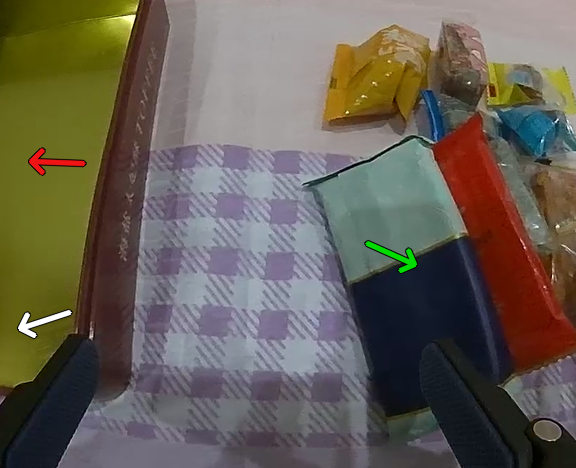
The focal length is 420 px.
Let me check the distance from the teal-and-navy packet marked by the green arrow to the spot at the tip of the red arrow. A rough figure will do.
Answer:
about 21 cm
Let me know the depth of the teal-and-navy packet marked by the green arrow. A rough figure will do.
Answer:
about 17 cm
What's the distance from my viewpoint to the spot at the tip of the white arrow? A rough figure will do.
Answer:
about 18 cm
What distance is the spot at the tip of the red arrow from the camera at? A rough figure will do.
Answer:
about 21 cm
